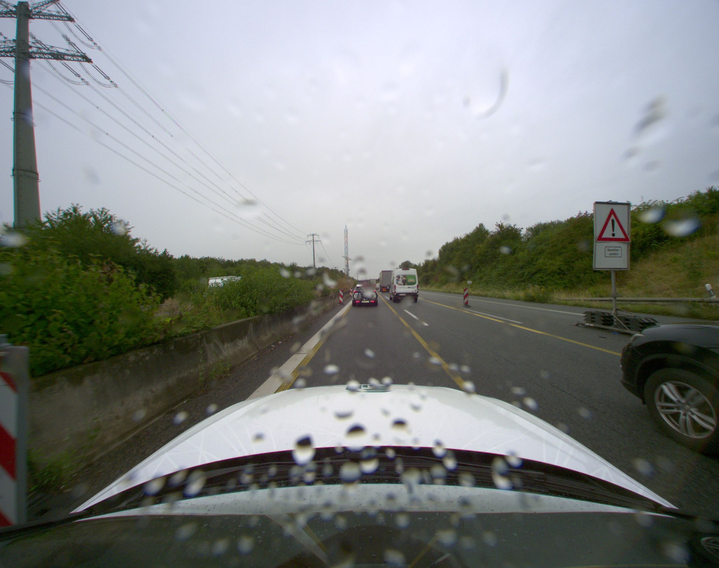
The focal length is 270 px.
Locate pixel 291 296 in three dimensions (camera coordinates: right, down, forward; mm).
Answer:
(-2377, 438, 8792)

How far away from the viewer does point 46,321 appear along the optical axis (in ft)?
6.96

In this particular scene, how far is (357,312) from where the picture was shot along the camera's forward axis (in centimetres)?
1454

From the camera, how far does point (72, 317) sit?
2.44 metres

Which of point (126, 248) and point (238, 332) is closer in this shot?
point (238, 332)

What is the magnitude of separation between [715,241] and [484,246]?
29291 millimetres

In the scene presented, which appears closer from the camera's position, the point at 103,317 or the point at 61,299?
the point at 61,299

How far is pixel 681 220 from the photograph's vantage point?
1978 cm

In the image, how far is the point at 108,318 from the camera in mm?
2580

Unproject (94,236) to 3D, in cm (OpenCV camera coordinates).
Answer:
(-2369, -400, 2358)

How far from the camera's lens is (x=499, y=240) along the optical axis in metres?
40.0

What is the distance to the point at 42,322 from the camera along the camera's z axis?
2290 millimetres

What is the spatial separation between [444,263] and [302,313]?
218 ft

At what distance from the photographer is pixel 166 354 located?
3.52 m

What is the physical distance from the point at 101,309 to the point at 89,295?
21 centimetres

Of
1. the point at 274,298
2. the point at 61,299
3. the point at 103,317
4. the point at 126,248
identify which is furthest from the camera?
the point at 126,248

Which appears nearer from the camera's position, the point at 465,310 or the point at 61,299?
the point at 61,299

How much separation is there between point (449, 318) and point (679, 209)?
65.0 ft

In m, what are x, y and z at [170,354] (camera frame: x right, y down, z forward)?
(-2.59, 0.95, 3.59)

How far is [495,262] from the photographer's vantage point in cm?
4267

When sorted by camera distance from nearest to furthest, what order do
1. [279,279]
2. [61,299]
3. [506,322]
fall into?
[61,299]
[279,279]
[506,322]

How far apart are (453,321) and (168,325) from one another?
30.5ft

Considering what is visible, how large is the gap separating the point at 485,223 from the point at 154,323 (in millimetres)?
54168
